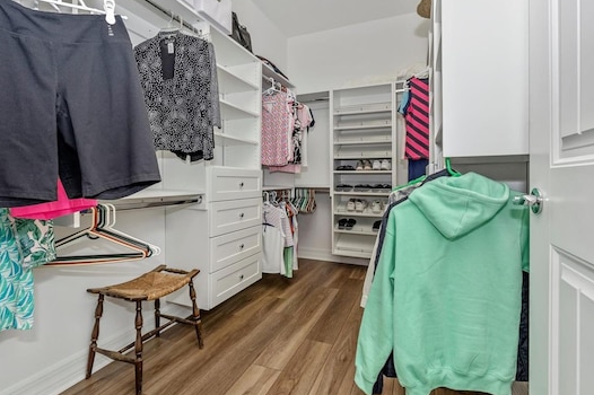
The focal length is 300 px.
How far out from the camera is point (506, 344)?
103 cm

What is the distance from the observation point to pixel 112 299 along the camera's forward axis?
1.72m

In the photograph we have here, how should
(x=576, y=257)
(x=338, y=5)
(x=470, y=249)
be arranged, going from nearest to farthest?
(x=576, y=257)
(x=470, y=249)
(x=338, y=5)

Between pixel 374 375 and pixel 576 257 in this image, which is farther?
pixel 374 375

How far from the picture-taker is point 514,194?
3.28 ft

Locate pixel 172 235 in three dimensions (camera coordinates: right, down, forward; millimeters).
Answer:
(-843, 252, 2034)

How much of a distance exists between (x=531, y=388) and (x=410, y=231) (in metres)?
0.54

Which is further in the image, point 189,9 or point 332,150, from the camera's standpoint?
point 332,150

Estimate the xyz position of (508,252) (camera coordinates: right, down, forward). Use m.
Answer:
(0.71, 0.18, 1.01)

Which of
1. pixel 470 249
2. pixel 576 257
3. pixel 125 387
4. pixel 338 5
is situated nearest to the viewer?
pixel 576 257

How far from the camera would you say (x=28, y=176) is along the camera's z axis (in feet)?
2.59

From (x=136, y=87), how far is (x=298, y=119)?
2.32 meters

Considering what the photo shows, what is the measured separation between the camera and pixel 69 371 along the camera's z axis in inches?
58.8

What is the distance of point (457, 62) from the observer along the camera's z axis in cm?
107

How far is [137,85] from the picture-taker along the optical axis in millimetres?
964

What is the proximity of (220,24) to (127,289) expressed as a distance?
66.2 inches

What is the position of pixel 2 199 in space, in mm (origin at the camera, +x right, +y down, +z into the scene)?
(-759, 3, 776)

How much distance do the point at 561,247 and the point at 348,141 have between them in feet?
8.85

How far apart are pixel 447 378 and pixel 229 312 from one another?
62.1 inches

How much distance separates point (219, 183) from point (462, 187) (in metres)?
1.45

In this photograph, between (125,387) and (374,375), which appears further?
(125,387)

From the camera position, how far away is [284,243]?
2744 mm

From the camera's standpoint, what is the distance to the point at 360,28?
342cm
